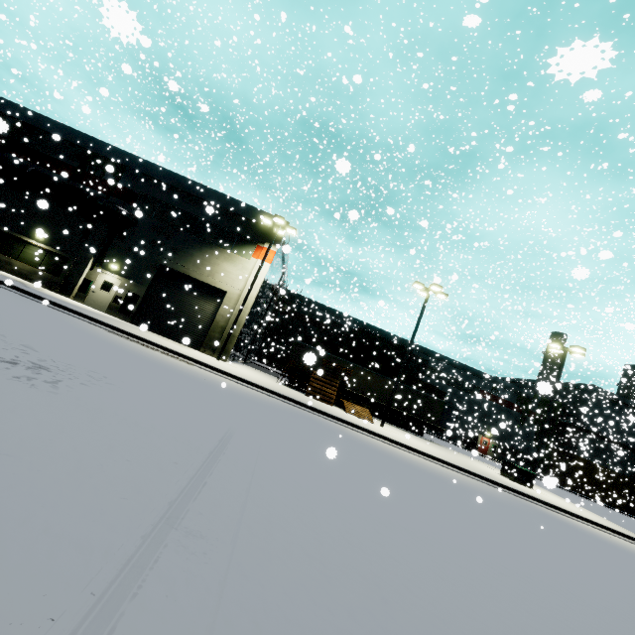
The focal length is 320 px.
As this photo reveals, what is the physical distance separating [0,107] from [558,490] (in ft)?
204

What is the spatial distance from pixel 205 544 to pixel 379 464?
25.7ft

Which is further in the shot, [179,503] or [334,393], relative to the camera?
[334,393]

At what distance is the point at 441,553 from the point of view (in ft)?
16.2

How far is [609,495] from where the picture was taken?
153ft

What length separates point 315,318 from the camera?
45.0 meters

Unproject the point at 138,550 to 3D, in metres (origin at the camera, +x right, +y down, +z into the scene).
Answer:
(-1.42, 1.84, 2.51)

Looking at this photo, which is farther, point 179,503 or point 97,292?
point 97,292

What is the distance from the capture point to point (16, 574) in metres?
1.95

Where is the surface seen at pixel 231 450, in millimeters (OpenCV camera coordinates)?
(-1517, 2359, 5613)

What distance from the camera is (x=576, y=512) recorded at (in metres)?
17.3

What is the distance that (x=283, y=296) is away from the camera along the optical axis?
42.8 metres

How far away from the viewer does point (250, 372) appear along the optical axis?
2072 centimetres

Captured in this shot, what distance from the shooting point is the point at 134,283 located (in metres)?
21.7

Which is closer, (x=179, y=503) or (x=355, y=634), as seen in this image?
(x=355, y=634)

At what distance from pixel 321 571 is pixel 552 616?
3696mm

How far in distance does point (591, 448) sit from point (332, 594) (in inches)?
2458

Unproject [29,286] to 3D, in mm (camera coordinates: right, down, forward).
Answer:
(-15887, -1723, 17500)

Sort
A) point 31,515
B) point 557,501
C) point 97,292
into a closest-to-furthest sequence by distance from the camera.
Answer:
point 31,515, point 557,501, point 97,292

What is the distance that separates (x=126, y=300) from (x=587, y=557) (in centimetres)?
2513

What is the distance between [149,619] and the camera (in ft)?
6.55

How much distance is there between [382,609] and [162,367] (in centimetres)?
1007

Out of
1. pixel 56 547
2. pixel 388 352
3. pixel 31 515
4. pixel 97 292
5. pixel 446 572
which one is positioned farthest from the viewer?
pixel 388 352
